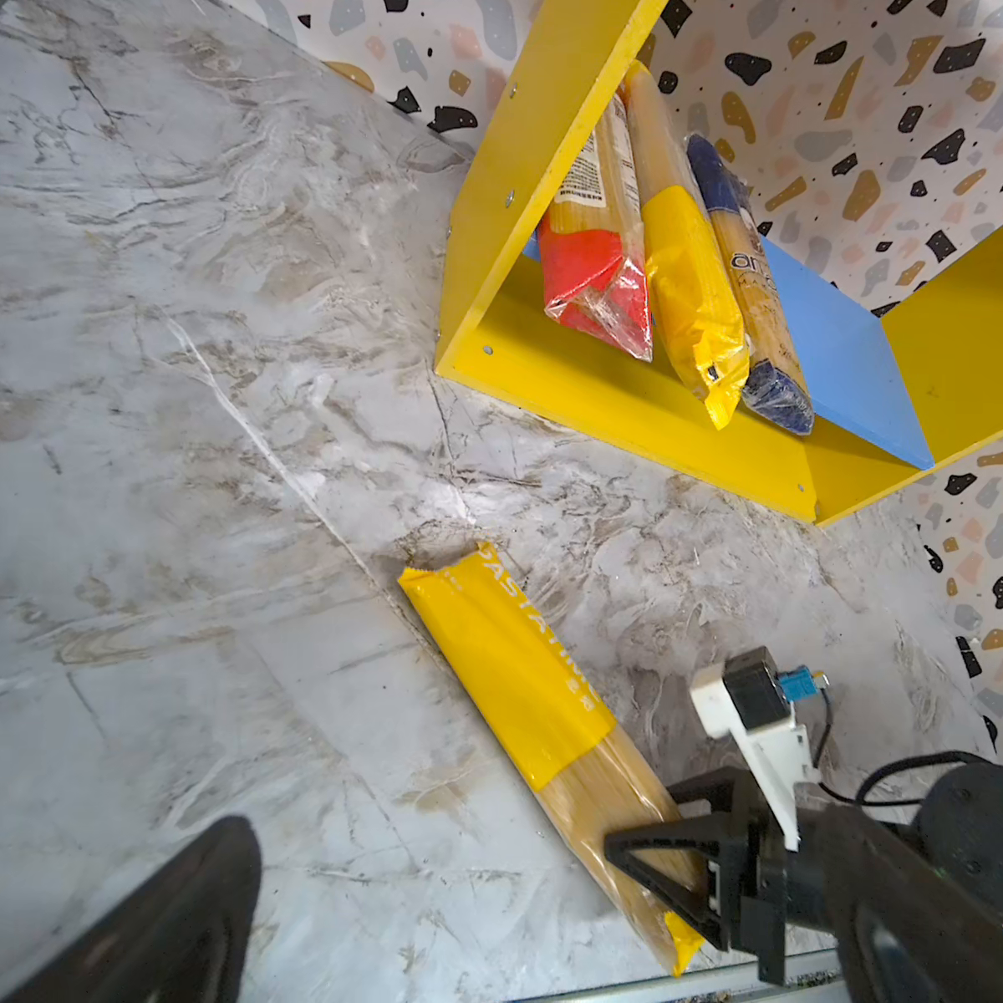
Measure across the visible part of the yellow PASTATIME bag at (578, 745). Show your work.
Physical size ≈ 6.6 cm
Endpoints: (527, 782), (615, 720)
Size in the image = √((615 - 527)² + (782 - 720)²) = 108 px
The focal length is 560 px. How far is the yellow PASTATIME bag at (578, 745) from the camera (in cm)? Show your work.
Distance = focal length · physical size / size in the image = 560 · 6.6 / 108 = 34.2 cm
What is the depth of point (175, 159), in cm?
42.1
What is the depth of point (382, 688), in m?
0.348
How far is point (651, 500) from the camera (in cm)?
55.0
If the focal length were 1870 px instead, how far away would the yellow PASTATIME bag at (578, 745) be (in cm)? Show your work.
Distance = focal length · physical size / size in the image = 1870 · 6.6 / 108 = 114.3 cm
